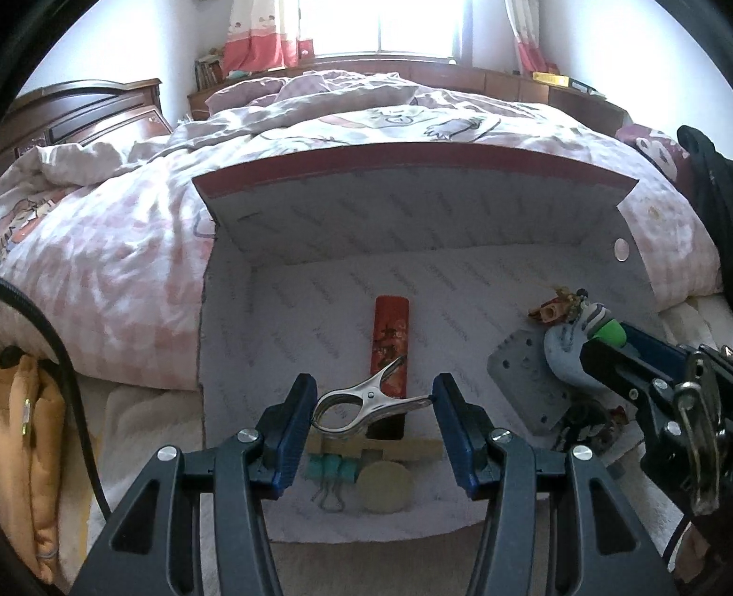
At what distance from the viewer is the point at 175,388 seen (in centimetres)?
17.5

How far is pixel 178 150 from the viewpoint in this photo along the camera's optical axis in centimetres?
32.1

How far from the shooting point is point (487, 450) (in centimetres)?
7.1

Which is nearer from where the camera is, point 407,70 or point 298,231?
point 298,231

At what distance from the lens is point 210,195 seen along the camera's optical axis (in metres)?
0.12

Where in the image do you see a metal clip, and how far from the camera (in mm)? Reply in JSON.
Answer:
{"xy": [367, 404], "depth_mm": 108}

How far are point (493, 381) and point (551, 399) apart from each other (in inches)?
1.68

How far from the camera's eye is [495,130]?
0.895 ft

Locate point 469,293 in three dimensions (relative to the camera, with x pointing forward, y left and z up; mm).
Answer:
(182, -68, 3)

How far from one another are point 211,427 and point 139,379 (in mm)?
122

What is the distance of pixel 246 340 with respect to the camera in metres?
0.17

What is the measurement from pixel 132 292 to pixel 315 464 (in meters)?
0.19

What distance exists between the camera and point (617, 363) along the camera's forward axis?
91 millimetres

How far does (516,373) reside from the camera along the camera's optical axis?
154mm

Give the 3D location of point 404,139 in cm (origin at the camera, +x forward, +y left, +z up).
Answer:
(26.9, -3.9, 16.6)

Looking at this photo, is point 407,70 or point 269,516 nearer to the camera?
point 269,516

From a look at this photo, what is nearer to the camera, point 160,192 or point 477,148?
point 477,148

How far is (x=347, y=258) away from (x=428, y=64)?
7.429 ft

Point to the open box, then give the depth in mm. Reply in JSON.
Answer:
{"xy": [414, 216], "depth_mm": 164}
